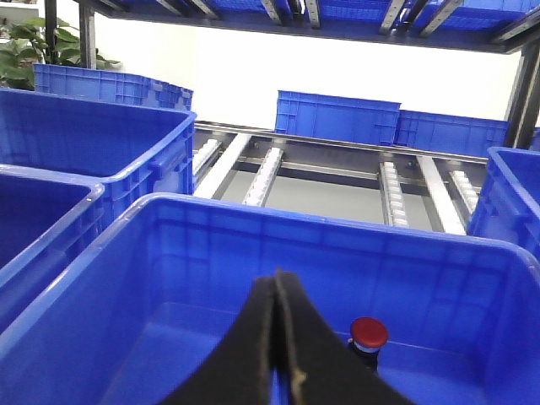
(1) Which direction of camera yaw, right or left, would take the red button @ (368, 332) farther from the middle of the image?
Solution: Left
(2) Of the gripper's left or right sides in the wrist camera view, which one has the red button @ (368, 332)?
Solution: Right
